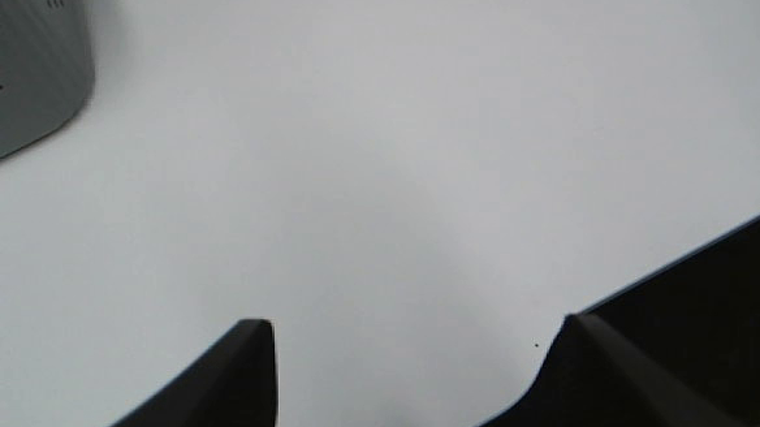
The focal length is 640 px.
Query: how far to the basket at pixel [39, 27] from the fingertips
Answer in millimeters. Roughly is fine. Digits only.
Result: 323
